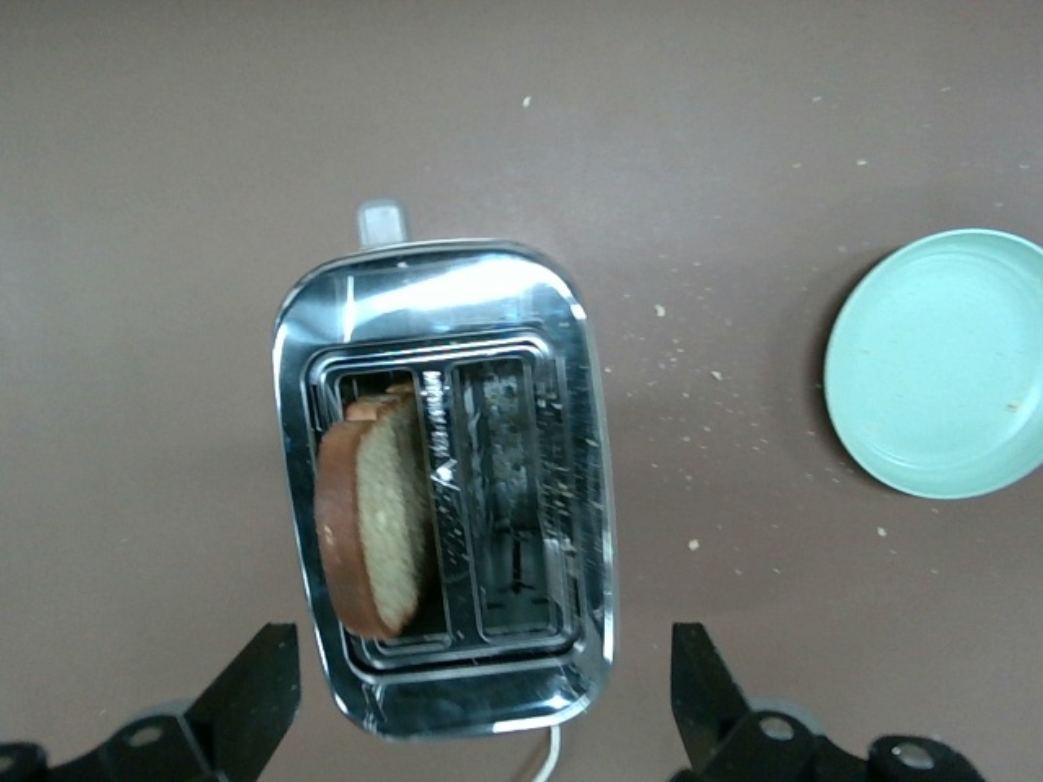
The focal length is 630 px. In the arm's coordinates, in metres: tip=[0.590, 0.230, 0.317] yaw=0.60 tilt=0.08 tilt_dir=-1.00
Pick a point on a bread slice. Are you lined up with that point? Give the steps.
Bread slice: at (370, 487)
Spot straight below the gripper: (506, 472)
Gap right in the picture ≈ -0.058 m
Gap up in the picture ≈ 0.006 m, after correcting for the viewing angle (in raw pixels, the point is below the landing spot)
Picture right, in the arm's axes = (cos(yaw), sin(yaw)) = (cos(0.60), sin(0.60)) = (0.825, 0.565)
Picture up, in the arm's axes = (-sin(yaw), cos(yaw)) = (-0.565, 0.825)
Move = gap right * picture right + gap up * picture up = -0.058 * (0.825, 0.565) + 0.006 * (-0.565, 0.825) = (-0.051, -0.028) m
Target = tip + move = (0.590, 0.230) + (-0.051, -0.028) = (0.539, 0.202) m
Distance to move = sqrt((-0.051)^2 + (-0.028)^2) = 0.058 m
Lined up (within 0.02 m)? 0.058 >= 0.02, so no
